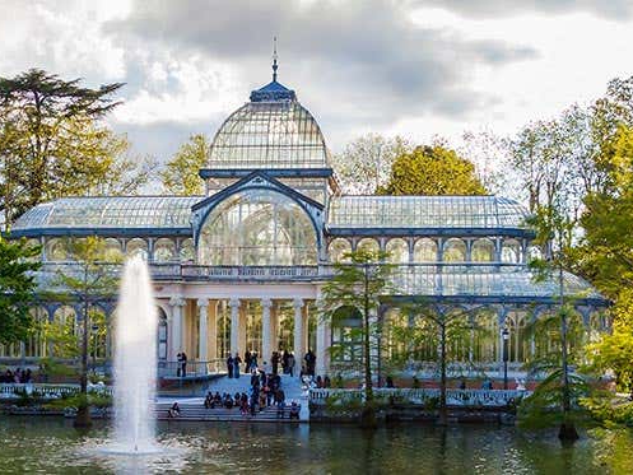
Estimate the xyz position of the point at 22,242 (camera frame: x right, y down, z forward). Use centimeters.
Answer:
(-1007, 17, 4201)

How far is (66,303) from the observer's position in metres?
48.7

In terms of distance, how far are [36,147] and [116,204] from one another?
33.9 ft

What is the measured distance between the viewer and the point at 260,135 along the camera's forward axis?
180 feet

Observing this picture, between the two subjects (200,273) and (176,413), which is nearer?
(176,413)

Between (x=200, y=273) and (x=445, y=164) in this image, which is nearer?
(x=200, y=273)

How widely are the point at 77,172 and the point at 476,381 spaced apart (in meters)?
26.2

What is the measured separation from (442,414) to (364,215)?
16899mm

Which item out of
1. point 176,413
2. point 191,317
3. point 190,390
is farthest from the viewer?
point 191,317

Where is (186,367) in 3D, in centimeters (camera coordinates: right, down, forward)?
(-532, 534, 5095)

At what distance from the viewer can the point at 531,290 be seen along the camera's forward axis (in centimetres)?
4932

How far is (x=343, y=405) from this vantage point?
3862 cm

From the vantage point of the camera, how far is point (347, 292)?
39483 mm

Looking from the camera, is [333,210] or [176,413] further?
[333,210]

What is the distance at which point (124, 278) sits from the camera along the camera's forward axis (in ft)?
148

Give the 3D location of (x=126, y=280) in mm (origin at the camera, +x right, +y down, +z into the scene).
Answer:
(-6864, 1574, 44815)

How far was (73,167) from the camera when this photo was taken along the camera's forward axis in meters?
63.3

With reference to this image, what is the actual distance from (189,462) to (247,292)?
2342 cm

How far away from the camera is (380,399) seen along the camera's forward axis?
3948 centimetres

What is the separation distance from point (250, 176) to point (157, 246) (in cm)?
542

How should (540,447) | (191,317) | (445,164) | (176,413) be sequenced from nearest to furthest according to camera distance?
(540,447), (176,413), (191,317), (445,164)

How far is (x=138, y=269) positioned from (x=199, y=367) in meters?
5.69

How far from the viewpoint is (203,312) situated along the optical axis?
51.3 meters
